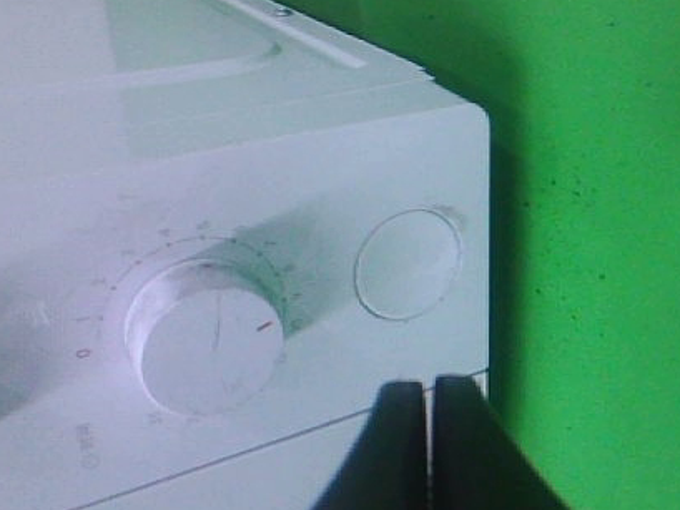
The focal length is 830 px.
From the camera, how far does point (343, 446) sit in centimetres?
26.1

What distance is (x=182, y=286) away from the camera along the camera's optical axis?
0.676 ft

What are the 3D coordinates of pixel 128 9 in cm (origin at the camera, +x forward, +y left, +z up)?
(35.5, 8.8, 10.3)

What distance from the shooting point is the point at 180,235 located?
0.211 meters

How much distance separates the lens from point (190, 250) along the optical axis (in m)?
0.213

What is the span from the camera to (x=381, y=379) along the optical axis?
0.254 metres

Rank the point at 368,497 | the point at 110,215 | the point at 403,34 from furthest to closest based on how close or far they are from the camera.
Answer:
the point at 403,34
the point at 110,215
the point at 368,497

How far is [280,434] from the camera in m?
0.249

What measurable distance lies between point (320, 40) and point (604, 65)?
130 mm

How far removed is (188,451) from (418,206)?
0.094m

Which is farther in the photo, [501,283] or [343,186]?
[501,283]

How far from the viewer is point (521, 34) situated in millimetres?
243

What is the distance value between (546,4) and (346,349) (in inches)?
4.51

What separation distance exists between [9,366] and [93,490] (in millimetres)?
47

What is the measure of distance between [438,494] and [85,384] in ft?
0.464

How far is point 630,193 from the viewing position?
0.210m

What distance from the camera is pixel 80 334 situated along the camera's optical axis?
213 mm

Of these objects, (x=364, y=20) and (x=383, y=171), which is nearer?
(x=383, y=171)

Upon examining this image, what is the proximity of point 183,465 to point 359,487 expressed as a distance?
0.166m

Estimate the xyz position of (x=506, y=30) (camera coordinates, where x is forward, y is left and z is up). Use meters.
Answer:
(0.250, -0.051, 0.069)

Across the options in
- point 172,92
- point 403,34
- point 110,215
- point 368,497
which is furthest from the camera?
point 403,34

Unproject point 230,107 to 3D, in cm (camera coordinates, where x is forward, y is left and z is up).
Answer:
(23.6, 3.1, 4.2)

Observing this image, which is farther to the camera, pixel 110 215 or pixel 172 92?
pixel 172 92
